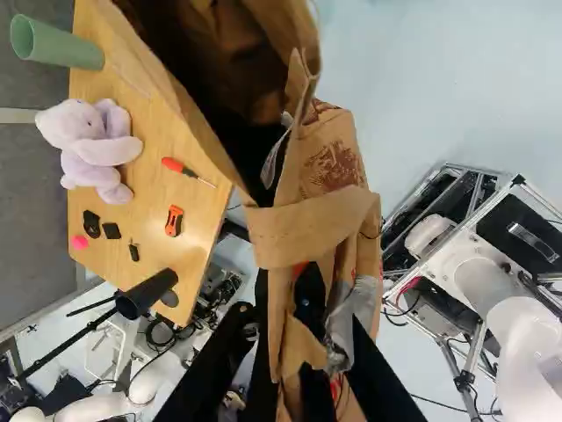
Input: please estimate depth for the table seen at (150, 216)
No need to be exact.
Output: Approximately 70 cm.
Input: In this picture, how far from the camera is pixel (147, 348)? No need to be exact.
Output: Approximately 107 cm.
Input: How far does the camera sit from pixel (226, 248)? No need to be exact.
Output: Approximately 156 cm.
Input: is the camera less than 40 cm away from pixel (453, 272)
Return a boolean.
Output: False
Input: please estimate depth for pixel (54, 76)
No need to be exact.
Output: Approximately 60 cm.
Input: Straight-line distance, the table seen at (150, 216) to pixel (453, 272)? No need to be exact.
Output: Approximately 98 cm.
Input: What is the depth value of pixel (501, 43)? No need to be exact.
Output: Approximately 88 cm.
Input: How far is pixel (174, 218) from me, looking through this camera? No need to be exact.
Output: Approximately 67 cm.
